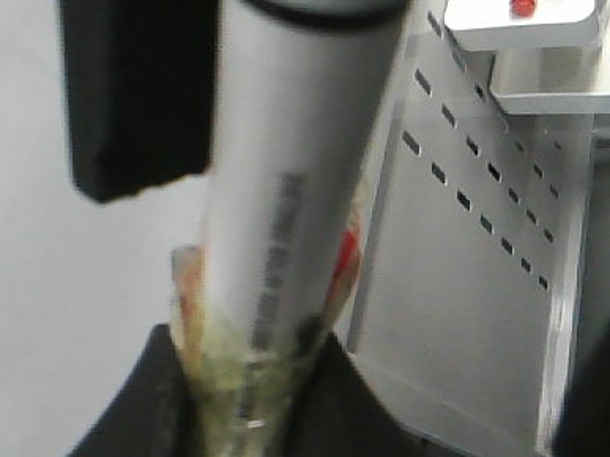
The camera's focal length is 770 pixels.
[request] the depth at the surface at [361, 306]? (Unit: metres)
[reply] Roughly 0.398 metres.
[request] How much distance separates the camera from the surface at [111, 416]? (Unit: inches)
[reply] Roughly 3.4 inches.
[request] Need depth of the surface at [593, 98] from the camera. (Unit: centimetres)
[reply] Roughly 52.6 centimetres.
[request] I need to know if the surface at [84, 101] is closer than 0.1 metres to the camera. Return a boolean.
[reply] True
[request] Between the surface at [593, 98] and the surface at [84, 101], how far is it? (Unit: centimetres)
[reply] Roughly 51.0 centimetres.
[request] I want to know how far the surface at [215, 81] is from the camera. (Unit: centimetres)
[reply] Roughly 6.3 centimetres.
